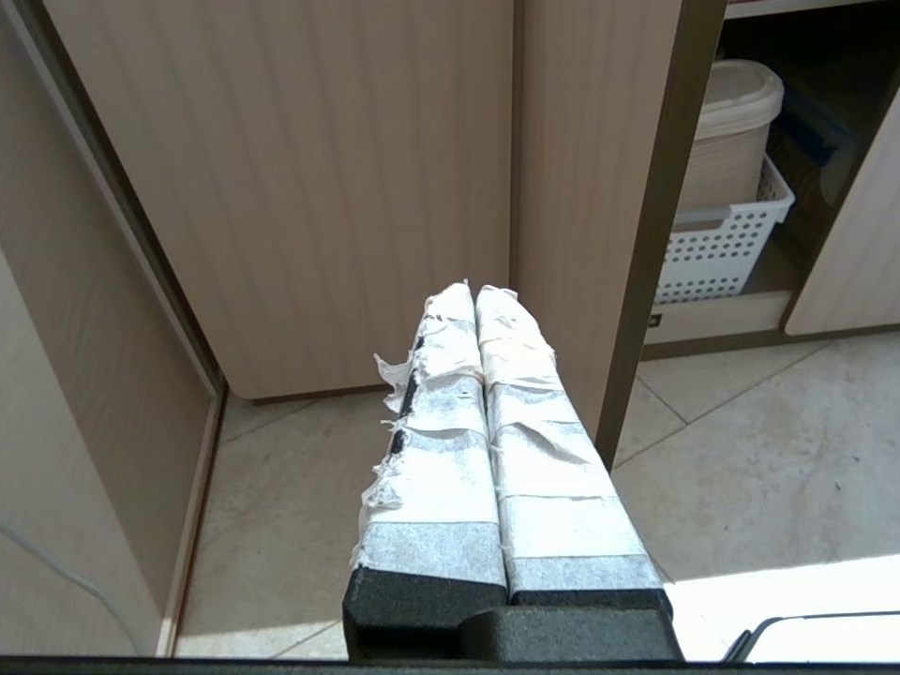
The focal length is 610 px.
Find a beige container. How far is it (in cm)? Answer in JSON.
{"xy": [744, 90], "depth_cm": 74.7}
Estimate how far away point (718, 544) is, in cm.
76.5
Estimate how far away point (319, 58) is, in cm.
59.9
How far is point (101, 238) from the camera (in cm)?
67.4
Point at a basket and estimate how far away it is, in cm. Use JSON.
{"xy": [711, 256], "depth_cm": 85.1}
